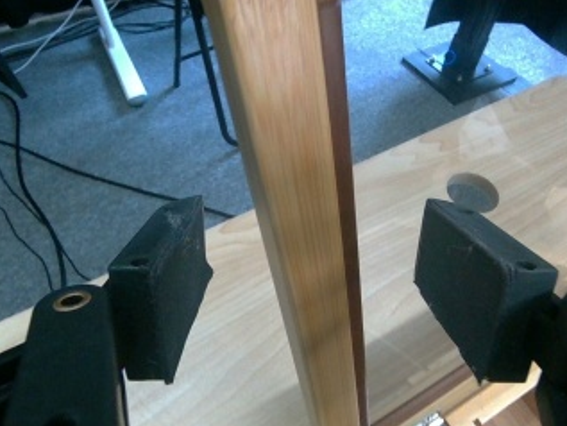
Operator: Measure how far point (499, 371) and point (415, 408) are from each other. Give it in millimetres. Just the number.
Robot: 135
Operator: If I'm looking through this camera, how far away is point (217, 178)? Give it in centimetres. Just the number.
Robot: 114.3
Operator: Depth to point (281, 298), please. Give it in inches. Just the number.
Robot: 4.5
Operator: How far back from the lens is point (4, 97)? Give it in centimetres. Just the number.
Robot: 132.3
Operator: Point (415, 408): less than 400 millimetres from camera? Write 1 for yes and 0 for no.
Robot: 1
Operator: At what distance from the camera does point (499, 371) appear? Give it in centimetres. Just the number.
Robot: 7.5
